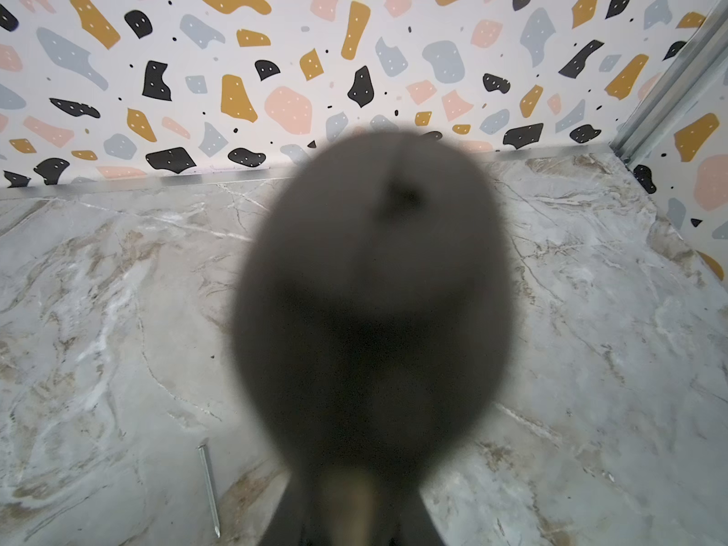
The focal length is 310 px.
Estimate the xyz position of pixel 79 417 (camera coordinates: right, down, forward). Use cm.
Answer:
(-23.9, 11.3, 24.7)

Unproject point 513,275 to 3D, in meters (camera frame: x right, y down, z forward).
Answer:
(0.162, 0.002, 0.342)

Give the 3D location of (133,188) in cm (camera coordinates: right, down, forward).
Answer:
(-29.8, -10.2, 38.3)

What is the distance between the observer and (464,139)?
452mm

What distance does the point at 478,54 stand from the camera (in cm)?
36.3

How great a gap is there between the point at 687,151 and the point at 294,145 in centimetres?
53.4

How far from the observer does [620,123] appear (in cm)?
47.1

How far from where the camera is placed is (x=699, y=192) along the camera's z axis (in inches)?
16.70

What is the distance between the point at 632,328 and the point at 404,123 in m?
0.338

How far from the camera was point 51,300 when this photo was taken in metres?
0.298

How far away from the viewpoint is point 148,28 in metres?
0.293

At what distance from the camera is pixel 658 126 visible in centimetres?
45.0

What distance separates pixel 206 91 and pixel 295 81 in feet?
0.343

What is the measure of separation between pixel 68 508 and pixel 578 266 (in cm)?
50.5

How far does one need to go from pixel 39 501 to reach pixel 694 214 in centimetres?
75.5

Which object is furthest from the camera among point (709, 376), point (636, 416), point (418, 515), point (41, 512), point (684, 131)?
point (684, 131)

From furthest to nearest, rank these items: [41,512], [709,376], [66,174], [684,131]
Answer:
[684,131] > [66,174] > [709,376] > [41,512]

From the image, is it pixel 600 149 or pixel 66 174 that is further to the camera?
pixel 600 149

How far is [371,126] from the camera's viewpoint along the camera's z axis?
414 mm

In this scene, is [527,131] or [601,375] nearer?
[601,375]

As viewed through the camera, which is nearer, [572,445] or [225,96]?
[572,445]

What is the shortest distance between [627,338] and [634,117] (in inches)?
13.18

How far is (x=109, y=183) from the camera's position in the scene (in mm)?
387
